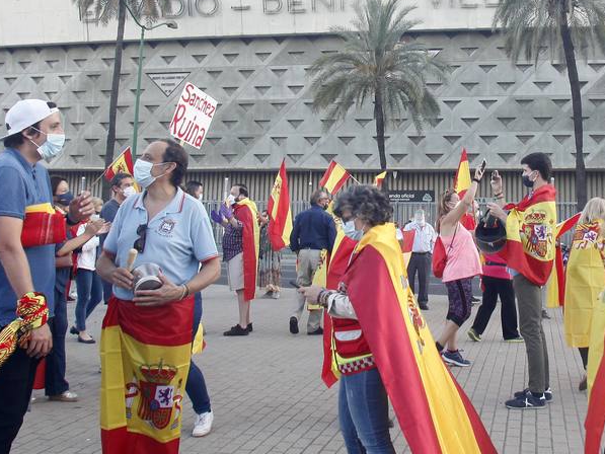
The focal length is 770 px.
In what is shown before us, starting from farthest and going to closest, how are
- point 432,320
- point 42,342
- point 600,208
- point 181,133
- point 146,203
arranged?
1. point 432,320
2. point 181,133
3. point 600,208
4. point 146,203
5. point 42,342

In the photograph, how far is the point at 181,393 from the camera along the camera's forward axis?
175 inches

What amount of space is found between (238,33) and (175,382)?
34.7 meters

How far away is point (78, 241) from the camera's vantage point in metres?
5.06

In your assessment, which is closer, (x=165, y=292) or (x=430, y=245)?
(x=165, y=292)

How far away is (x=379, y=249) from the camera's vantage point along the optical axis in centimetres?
378

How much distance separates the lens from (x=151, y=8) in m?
31.9

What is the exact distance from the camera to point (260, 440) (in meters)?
6.05

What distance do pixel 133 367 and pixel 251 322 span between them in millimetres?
8873

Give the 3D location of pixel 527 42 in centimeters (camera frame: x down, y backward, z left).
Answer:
(-716, -2836, -873)

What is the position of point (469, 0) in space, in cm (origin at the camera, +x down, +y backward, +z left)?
(-1052, -3415, -776)

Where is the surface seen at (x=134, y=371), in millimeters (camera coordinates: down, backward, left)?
(756, -4425, 869)

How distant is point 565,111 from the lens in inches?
1342

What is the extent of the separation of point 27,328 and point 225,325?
31.4ft

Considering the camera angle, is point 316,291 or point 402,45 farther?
point 402,45

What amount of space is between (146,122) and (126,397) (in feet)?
119

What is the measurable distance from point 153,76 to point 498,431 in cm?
3593

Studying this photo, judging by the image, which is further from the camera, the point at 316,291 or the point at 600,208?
the point at 600,208

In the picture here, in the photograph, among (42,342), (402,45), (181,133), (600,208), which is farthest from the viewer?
(402,45)

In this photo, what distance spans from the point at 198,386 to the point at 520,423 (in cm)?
258

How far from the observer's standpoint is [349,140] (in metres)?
36.8

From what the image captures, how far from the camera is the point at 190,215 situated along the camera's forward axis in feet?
14.9

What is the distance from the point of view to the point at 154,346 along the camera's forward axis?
172 inches
